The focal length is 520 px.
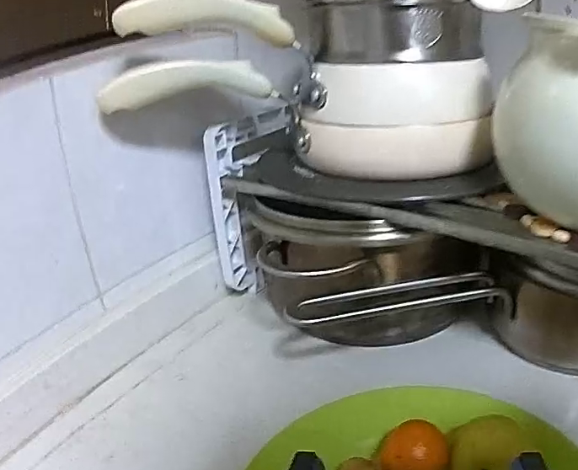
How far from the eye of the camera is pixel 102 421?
37.0 cm

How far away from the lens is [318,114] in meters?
0.39

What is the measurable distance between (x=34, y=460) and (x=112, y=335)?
12.3cm

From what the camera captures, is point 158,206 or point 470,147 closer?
point 470,147

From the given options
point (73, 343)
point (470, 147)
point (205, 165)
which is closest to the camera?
point (470, 147)

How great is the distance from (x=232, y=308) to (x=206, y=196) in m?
0.11

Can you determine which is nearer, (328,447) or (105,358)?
(328,447)

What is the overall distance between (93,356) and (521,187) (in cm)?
34.8

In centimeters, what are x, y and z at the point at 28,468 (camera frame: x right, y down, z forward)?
(-20.9, 15.9, 33.1)

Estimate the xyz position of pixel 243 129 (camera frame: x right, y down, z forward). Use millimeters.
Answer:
(-43, -93, 452)

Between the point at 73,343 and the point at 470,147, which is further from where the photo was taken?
the point at 73,343

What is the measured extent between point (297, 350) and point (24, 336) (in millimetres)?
227

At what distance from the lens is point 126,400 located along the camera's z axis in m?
0.39

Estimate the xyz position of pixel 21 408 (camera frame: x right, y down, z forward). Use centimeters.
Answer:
(-21.7, 12.0, 35.4)

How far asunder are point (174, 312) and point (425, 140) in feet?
0.88

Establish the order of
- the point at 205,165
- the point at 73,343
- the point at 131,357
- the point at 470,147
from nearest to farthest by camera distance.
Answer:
the point at 470,147 → the point at 73,343 → the point at 131,357 → the point at 205,165

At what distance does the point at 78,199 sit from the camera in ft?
1.27

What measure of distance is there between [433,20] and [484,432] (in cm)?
28.2

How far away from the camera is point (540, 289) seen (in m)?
0.34

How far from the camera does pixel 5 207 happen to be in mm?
341

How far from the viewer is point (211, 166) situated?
44.3cm

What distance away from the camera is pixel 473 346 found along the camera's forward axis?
1.307 feet

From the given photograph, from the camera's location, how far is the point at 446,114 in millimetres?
349
